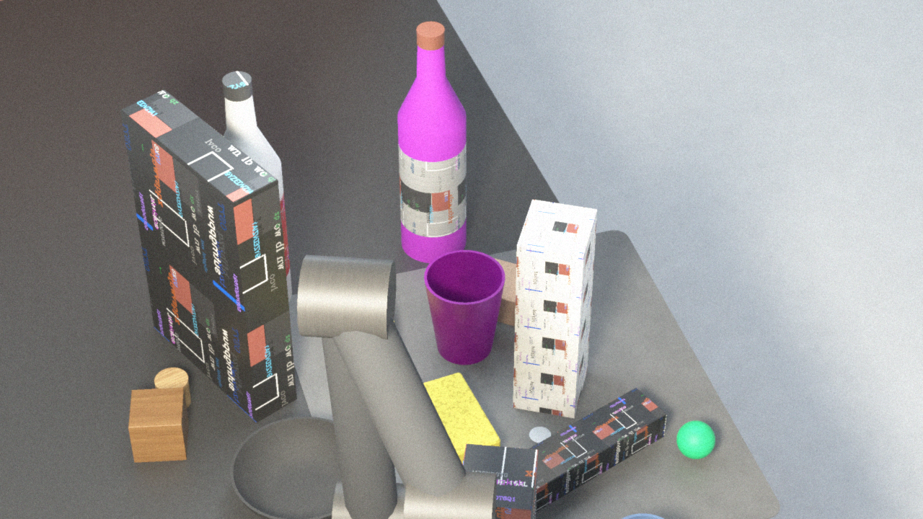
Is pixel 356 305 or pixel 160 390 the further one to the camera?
pixel 160 390

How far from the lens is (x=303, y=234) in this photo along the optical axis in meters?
2.184

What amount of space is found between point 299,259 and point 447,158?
230mm

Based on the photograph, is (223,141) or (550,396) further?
(550,396)

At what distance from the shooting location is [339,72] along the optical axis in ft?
7.961

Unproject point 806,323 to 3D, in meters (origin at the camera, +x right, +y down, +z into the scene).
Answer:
(0.557, 0.103, 2.984)

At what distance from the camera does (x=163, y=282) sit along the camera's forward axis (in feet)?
6.507

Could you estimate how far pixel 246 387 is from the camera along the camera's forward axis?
1.933 metres

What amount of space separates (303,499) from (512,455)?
321 mm

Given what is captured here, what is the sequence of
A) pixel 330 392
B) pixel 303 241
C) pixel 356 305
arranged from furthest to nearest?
pixel 303 241
pixel 330 392
pixel 356 305

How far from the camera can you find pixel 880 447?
2.782 meters

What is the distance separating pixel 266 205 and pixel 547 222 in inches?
11.04

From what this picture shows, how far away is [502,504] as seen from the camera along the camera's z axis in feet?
5.219

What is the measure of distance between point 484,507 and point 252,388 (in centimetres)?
60.4

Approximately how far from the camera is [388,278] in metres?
1.344

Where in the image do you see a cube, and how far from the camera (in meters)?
(159, 424), 1.881 meters

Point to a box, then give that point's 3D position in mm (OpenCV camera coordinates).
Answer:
(595, 445), at (137, 189, 1882)

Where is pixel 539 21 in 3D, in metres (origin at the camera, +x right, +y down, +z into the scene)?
(0.152, -0.465, 3.623)

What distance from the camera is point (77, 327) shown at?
206.6 cm
